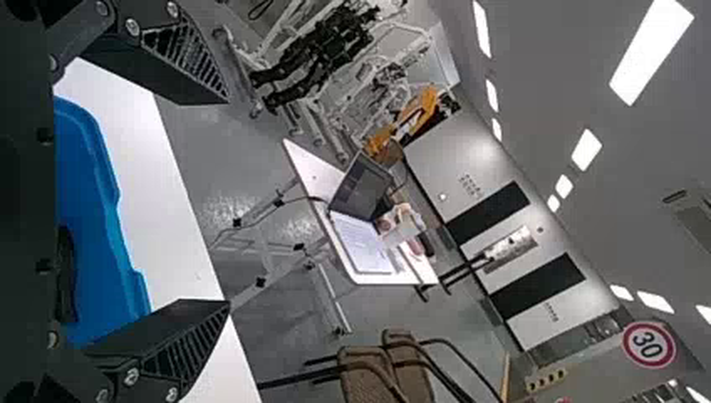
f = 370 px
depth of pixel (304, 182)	1254mm
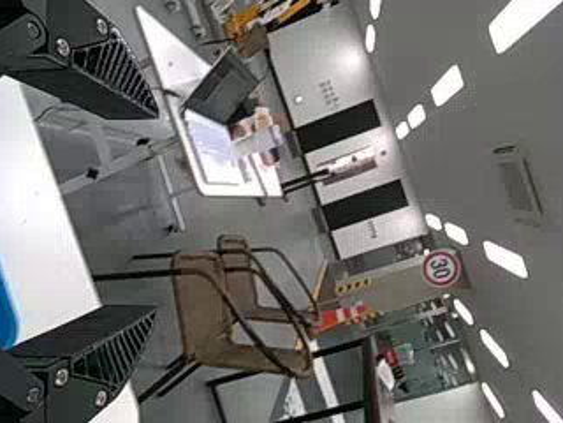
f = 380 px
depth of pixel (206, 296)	1560mm
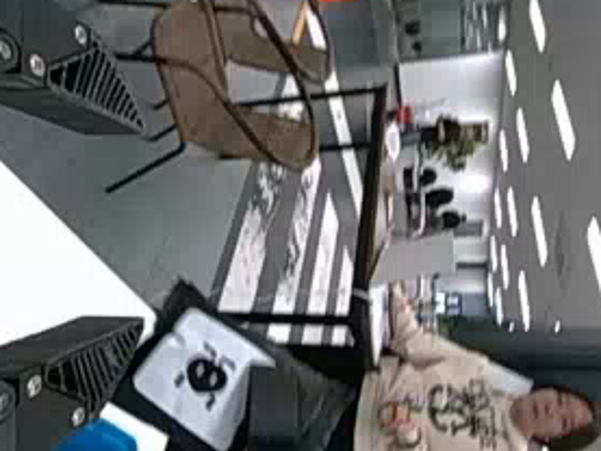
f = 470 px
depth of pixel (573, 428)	1383mm
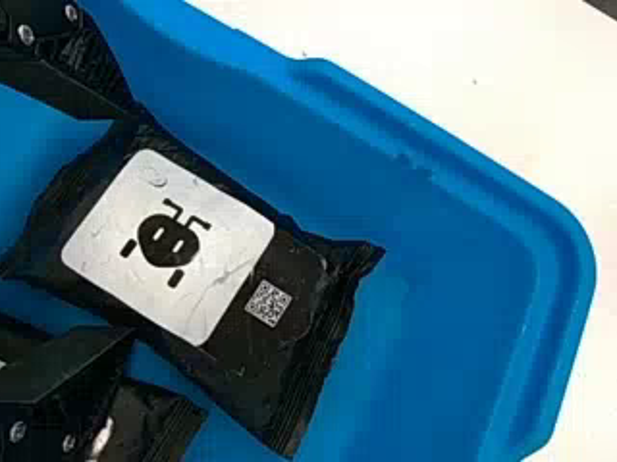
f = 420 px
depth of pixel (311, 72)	140mm
